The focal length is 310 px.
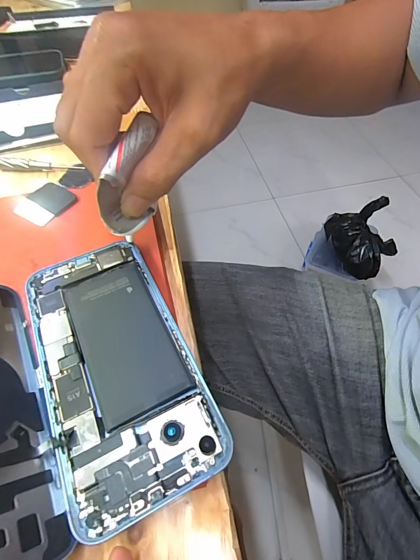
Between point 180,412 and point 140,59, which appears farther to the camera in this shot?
point 180,412

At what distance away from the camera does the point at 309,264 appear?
3.037 feet

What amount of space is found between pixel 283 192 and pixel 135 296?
1.243 meters

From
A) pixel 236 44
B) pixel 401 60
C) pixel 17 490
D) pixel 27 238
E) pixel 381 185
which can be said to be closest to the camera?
pixel 17 490

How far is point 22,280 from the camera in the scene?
21.5 cm

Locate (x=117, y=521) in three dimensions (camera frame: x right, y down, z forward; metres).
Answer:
(-0.040, 0.103, 0.132)

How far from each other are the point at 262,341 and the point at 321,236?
753 millimetres

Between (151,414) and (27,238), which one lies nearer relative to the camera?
(151,414)

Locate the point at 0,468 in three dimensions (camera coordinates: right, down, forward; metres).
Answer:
(-0.090, 0.081, 0.133)

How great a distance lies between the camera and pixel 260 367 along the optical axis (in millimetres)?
366

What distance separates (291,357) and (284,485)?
59.4 centimetres

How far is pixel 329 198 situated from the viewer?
1.329m

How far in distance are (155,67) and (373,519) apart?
388 millimetres

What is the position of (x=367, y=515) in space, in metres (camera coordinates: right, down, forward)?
(0.146, 0.219, 0.286)

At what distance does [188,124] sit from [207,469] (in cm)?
16.7

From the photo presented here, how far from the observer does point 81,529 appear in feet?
0.425

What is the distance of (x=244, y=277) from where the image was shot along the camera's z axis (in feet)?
1.289

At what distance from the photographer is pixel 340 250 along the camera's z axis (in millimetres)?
864

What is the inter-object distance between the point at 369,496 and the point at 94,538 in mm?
275

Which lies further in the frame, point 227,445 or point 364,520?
point 364,520

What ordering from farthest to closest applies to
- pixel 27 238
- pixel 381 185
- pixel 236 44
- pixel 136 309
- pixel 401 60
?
1. pixel 381 185
2. pixel 401 60
3. pixel 27 238
4. pixel 136 309
5. pixel 236 44

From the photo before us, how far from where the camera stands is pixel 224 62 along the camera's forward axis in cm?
15.4

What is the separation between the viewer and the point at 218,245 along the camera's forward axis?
1.166 metres
